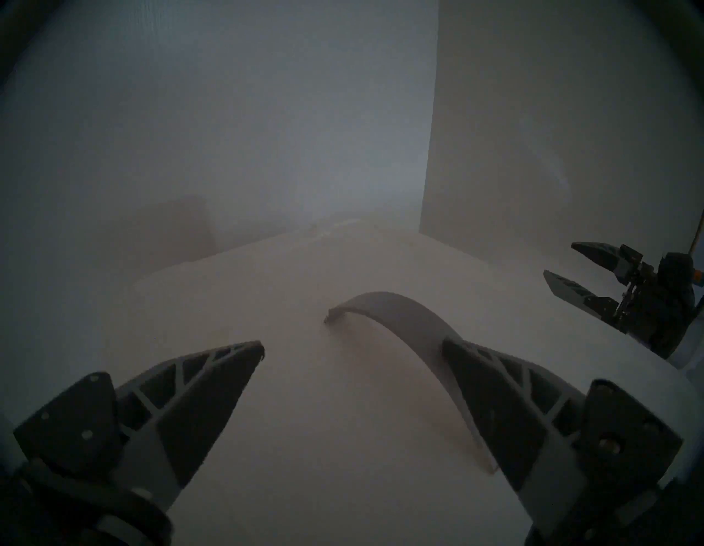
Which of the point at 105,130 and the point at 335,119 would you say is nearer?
the point at 105,130

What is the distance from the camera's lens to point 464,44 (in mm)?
419

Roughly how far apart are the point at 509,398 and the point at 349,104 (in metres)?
0.470

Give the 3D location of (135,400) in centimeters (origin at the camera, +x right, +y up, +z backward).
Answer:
(-5.7, -3.4, -6.0)

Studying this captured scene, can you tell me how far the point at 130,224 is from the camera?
0.305 meters

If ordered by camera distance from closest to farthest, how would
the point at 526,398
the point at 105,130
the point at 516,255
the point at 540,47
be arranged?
1. the point at 526,398
2. the point at 105,130
3. the point at 540,47
4. the point at 516,255

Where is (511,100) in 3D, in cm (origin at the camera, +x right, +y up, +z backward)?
(27.7, 29.5, -40.7)

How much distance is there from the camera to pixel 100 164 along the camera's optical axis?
0.253 metres

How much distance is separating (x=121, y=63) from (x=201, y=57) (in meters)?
0.095

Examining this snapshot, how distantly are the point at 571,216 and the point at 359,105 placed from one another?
0.404 m

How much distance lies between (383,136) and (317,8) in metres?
0.238

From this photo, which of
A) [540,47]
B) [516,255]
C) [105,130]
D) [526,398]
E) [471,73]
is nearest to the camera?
[526,398]

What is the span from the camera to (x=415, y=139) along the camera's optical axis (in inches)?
21.36

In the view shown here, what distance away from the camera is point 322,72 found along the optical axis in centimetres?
36.8

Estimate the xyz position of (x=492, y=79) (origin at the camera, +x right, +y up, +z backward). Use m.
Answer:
(0.251, 0.338, -0.415)

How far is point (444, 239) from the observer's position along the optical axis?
643 mm

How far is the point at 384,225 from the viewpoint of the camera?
609mm

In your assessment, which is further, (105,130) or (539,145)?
(539,145)

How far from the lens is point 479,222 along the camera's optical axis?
552 millimetres

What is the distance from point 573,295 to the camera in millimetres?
255

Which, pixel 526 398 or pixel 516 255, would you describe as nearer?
pixel 526 398

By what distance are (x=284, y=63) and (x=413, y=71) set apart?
26.1 centimetres

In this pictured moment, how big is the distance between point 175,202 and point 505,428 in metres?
0.403
